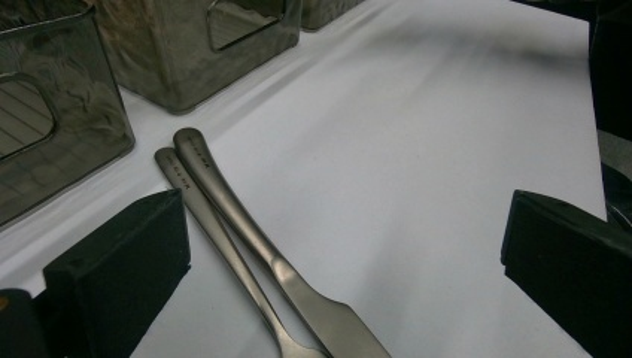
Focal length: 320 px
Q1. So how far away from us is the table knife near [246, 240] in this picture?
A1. 15.2 cm

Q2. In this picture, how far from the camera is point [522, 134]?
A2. 24.2 cm

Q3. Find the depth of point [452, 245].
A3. 16.6 cm

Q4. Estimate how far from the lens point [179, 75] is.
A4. 19.5 cm

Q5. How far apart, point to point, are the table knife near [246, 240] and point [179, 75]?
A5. 11.3 cm

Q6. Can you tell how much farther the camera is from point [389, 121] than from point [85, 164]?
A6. 7.0 cm

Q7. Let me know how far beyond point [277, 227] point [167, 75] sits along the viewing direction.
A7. 3.0 cm

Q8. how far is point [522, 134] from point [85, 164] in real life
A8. 28.7 cm

